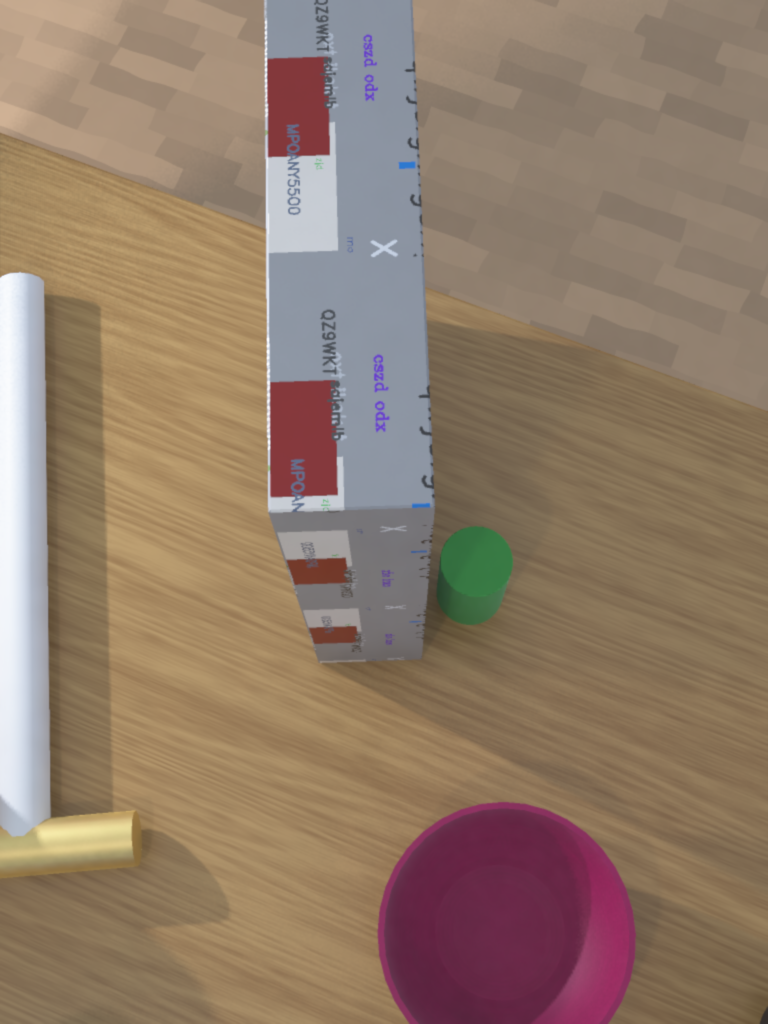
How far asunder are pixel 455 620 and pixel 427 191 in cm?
91.3

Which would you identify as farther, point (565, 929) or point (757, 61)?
point (757, 61)

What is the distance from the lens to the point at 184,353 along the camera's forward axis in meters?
0.744

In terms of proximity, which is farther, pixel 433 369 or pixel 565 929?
pixel 433 369

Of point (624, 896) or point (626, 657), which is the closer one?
point (624, 896)

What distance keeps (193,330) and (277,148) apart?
29.3 centimetres

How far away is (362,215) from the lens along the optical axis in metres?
0.456

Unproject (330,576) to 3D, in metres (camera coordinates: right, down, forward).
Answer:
(-0.021, 0.025, 0.513)

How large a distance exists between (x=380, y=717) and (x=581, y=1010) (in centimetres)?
17.0

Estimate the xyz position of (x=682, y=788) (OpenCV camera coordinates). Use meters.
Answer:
(0.151, 0.140, 0.673)

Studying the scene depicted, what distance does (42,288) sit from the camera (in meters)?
0.740

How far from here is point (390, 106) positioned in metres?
0.468

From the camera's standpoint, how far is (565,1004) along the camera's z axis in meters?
0.629

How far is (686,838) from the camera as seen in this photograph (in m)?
0.666

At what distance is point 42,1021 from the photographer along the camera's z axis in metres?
0.645

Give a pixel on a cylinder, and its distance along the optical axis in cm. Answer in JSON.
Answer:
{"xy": [473, 574], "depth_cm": 63.7}

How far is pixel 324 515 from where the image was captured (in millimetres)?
433

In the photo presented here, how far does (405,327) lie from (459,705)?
0.292 m
